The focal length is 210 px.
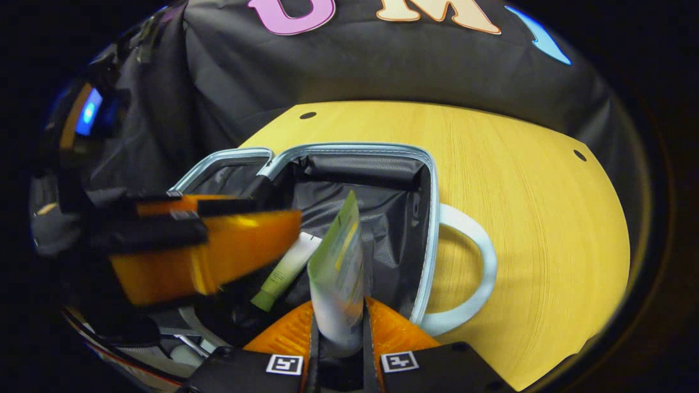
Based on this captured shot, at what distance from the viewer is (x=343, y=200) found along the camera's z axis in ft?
1.022

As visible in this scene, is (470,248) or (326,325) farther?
(470,248)

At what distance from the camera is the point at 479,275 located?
0.663ft

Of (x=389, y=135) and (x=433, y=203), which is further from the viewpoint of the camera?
(x=389, y=135)

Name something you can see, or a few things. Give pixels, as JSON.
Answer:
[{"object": "larger white-and-green tube", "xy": [338, 276]}]

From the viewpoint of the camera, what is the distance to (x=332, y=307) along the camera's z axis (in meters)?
0.082

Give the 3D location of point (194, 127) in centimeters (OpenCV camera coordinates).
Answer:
(-64.2, -35.1, 63.5)

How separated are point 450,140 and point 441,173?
14.0cm

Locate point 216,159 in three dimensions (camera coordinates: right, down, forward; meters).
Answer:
(-0.290, -0.098, 0.380)

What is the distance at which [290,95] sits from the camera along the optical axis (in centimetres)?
66.0

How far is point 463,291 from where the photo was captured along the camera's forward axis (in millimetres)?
194

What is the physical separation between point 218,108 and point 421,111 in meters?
0.816

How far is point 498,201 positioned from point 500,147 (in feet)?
0.674

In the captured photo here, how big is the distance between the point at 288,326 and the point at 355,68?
2.275 feet

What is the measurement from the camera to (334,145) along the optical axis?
301 millimetres

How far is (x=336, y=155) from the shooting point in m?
0.310

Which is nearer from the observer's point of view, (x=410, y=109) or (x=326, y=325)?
(x=326, y=325)

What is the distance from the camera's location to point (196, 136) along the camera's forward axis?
0.661 m
